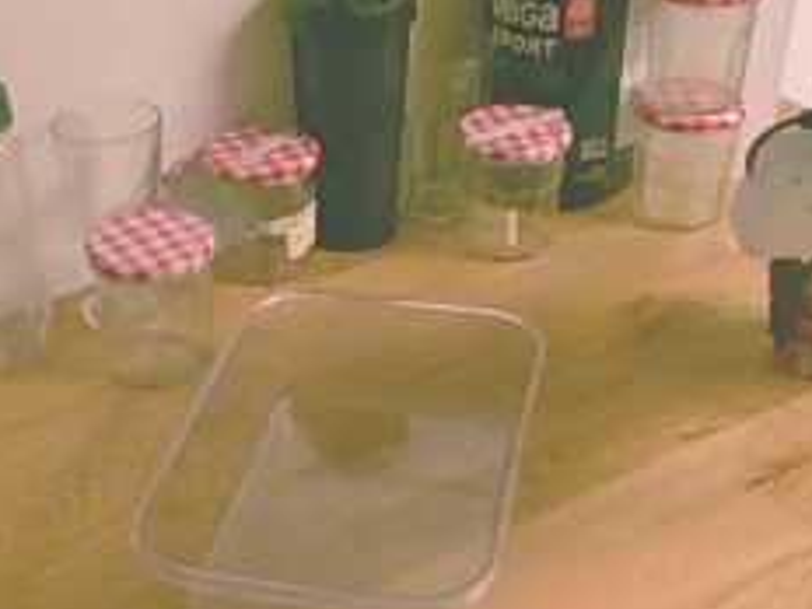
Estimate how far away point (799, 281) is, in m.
0.812
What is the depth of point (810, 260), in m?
0.797
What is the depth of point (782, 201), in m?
0.746
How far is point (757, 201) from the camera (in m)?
0.750
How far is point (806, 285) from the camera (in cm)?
81.5
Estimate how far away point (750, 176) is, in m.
0.759
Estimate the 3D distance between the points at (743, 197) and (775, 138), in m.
0.046
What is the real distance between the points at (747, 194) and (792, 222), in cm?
2.9
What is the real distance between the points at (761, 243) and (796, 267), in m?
0.043
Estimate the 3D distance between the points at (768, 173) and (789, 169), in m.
0.014
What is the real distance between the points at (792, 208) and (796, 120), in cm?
5.3
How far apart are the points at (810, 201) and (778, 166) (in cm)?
3.3
